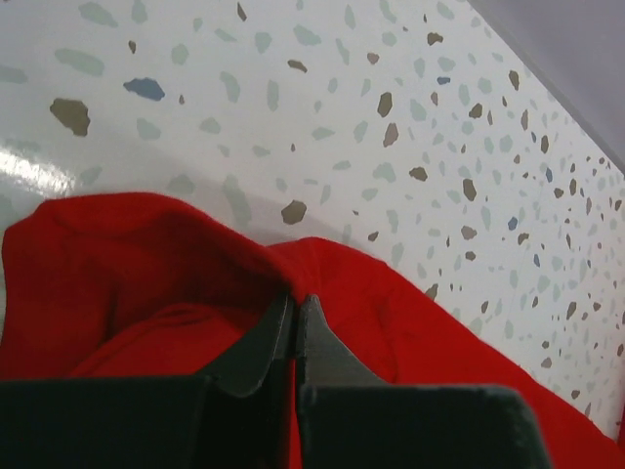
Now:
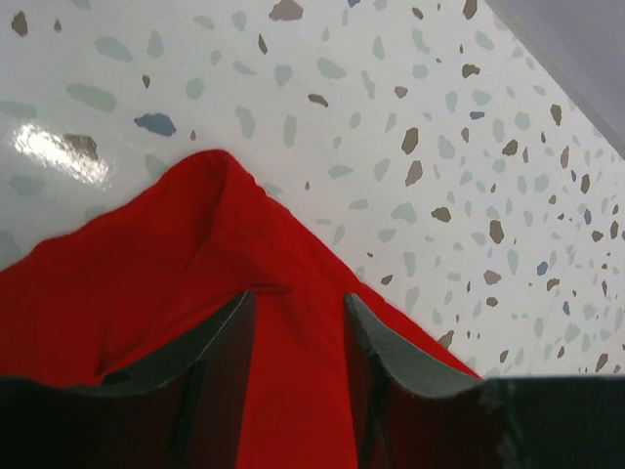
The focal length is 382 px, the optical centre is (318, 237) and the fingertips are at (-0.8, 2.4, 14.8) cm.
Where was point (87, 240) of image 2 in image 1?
[89, 202]
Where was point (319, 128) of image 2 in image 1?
[300, 92]
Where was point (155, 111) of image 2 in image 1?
[143, 76]
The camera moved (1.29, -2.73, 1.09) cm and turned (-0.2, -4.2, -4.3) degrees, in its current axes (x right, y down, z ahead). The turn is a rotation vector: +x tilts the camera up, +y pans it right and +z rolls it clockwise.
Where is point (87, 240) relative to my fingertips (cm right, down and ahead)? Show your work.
Match in image 1: (89, 202)
Lens distortion: small
Without the rotation = (89, 202) rotated by (0.2, 4.2, 4.3) degrees = (129, 187)
Disparity in y = 187 - 240 = -53 px
Pixels from centre = 187 - 237 = -50 px
Depth = (focal length * move down - pixels from centre * move ahead) / disparity = (382 * (-2.73) - (-50) * 1.09) / (-53) = (-1042.86 - (-54.5)) / (-53) = -988.36 / (-53) = 18.6 cm
Right of the camera ≈ -11.4 cm
Down from the camera ≈ 0.2 cm
From the fingertips = (right, down, depth) - fingertips = (-11.4, 0.2, 18.6) - (-0.8, 2.4, 14.8) = (-10.6, -2.2, 3.8) cm
Between the fingers? no
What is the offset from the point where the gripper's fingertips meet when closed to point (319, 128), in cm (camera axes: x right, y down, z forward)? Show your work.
Match in image 1: (300, 92)
Lens distortion: small
Without the rotation = (300, 92) rotated by (0.2, 4.2, 4.3) degrees = (339, 91)
Disparity in y = 91 - 128 = -37 px
Pixels from centre = 91 - 237 = -146 px
Depth = (focal length * move down - pixels from centre * move ahead) / disparity = (382 * (-2.73) - (-146) * 1.09) / (-37) = (-1042.86 - (-159.14)) / (-37) = -883.72 / (-37) = 23.9 cm
Right of the camera = (x - centre x) * depth / focal length = (319 - 318) * 23.9 / 382 = 0.1 cm
Down from the camera = (y - centre y) * depth / focal length = (128 - 237) * 23.9 / 382 = -6.8 cm
From the fingertips = (right, down, depth) - fingertips = (0.1, -6.8, 23.9) - (-0.8, 2.4, 14.8) = (0.9, -9.2, 9.1) cm
Between the fingers? no
